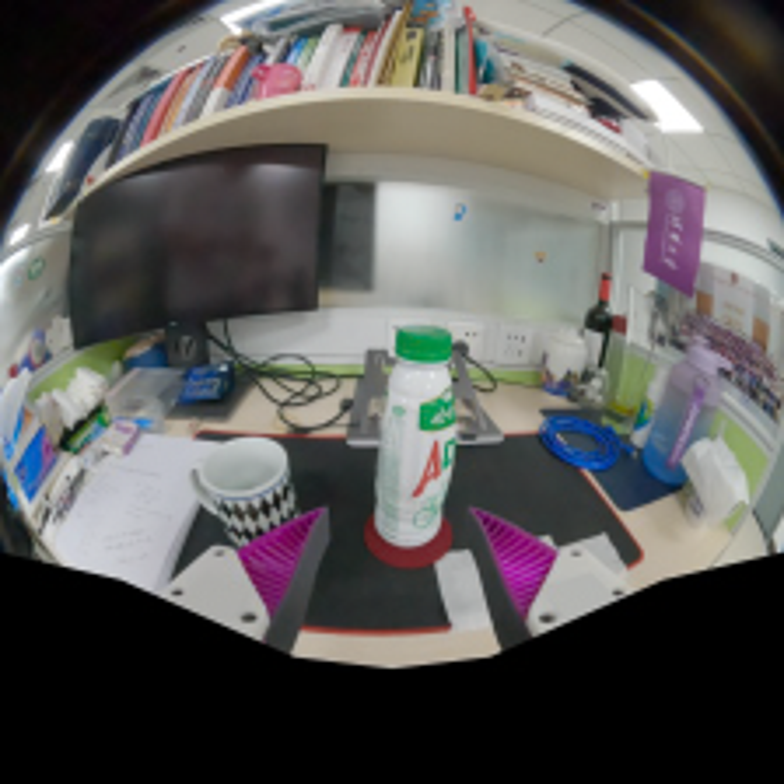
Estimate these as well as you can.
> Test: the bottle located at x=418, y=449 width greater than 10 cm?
no
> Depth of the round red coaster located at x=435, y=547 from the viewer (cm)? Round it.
Roughly 29 cm.
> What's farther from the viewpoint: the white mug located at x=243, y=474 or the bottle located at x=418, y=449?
I'd go with the white mug.
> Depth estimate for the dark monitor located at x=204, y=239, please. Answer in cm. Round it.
45 cm from the camera.
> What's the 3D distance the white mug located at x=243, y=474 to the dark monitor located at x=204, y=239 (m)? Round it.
My estimate is 0.47 m.
